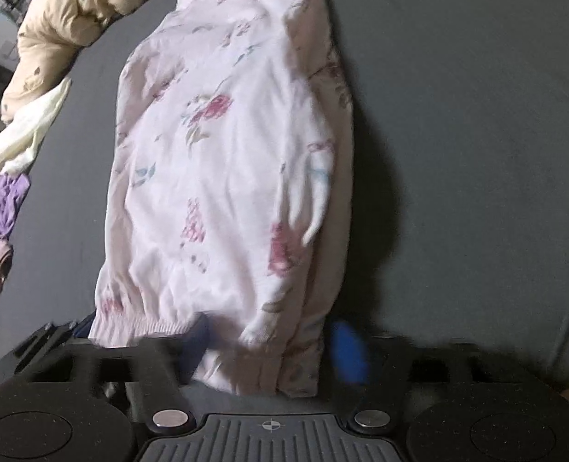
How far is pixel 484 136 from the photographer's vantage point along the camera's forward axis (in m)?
0.163

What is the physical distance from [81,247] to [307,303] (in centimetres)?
28.3

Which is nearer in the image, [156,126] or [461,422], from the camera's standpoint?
[461,422]

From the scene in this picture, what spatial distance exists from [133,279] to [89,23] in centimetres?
78.5

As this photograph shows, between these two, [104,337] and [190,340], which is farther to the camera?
[104,337]

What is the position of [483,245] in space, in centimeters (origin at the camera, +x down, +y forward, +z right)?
(0.7, 14.7, 9.6)

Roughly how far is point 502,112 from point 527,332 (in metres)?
0.120

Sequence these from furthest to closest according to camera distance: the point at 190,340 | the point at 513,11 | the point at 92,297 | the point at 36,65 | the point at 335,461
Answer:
the point at 36,65 > the point at 92,297 > the point at 513,11 > the point at 190,340 > the point at 335,461

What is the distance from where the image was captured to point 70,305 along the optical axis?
0.981 feet

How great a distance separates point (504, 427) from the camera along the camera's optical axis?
0.049m

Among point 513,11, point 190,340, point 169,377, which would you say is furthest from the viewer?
point 513,11

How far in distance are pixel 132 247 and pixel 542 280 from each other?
0.744ft

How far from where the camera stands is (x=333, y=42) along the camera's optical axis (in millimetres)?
243

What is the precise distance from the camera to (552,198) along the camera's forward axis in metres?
0.134

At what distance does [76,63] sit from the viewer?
661mm

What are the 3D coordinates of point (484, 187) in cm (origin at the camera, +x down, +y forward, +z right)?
(-2.2, 15.5, 10.3)

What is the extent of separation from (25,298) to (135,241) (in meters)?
0.322

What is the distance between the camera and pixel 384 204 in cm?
18.1

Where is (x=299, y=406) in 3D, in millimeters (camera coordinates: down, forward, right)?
(81, 144, 7)

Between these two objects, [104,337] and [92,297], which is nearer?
[104,337]

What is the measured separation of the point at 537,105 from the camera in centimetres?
15.0

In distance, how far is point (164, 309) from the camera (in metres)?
0.167

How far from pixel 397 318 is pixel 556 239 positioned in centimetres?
9.1
